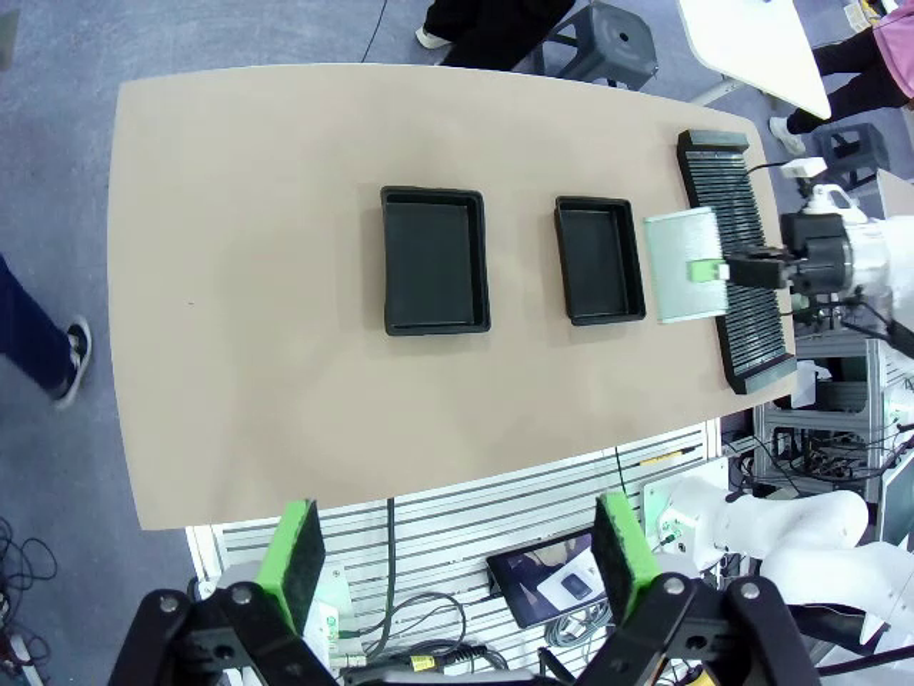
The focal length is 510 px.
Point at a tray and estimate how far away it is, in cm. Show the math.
Location: (433, 225)
Edge pixels: (386, 261), (484, 259)
Size in the image = sqrt((484 - 386)^2 + (261 - 259)^2) = 98 px
Actual size ≈ 13.0 cm
Depth = focal length * actual size / size in the image = 510 * 13.0 / 98 = 67.7 cm
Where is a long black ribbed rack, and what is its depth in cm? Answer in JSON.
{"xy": [750, 329], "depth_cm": 85.1}
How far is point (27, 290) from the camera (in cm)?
114.2
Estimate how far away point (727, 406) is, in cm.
85.3
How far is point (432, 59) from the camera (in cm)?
159.3
